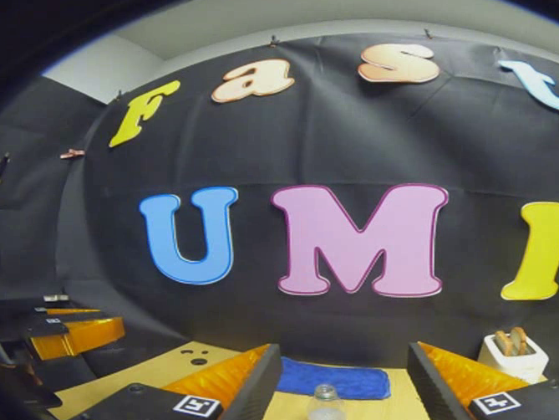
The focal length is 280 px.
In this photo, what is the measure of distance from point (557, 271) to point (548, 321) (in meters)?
0.178

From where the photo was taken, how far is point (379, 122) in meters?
0.621

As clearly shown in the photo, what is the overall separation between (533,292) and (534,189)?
1.045 ft

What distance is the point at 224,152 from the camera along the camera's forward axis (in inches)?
30.00

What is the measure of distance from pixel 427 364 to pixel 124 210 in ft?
3.252

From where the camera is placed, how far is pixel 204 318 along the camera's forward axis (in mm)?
764

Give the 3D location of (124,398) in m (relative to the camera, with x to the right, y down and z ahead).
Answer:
(-0.062, 0.068, 0.064)

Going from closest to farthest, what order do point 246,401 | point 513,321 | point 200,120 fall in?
point 246,401
point 513,321
point 200,120

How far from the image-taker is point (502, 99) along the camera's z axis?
1.675 ft

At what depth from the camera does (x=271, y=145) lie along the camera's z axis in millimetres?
717

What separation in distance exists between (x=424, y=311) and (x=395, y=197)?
334mm

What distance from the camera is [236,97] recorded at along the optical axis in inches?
30.43

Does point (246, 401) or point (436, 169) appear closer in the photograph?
point (246, 401)

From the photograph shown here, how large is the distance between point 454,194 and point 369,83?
0.391 metres

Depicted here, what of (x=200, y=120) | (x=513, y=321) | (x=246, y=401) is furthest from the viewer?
(x=200, y=120)

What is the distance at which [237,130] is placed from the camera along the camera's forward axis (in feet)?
2.474

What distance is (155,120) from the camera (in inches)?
34.18

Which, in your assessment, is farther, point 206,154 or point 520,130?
point 206,154

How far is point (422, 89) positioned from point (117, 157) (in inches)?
39.87

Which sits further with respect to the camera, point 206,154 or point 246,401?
point 206,154

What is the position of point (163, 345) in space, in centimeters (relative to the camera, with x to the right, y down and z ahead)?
(-42.1, 47.8, 76.6)

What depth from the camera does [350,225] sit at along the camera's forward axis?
2.064ft

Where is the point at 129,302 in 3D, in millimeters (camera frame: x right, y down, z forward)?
(-561, 329, 841)
